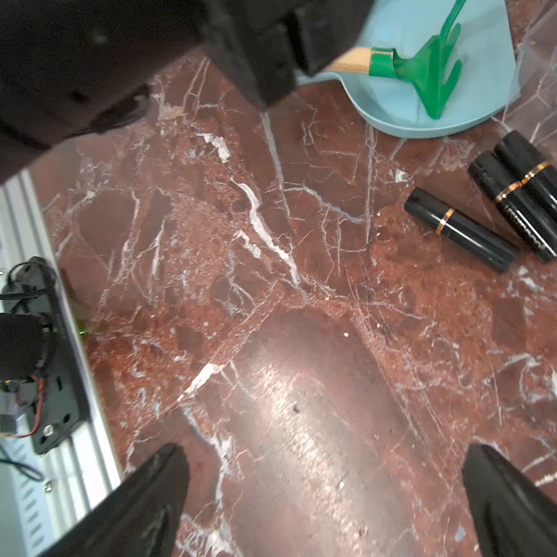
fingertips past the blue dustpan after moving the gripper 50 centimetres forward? yes
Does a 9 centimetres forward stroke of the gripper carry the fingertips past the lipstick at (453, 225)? no
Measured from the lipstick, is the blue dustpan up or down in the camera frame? up
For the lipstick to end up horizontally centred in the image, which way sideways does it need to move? left
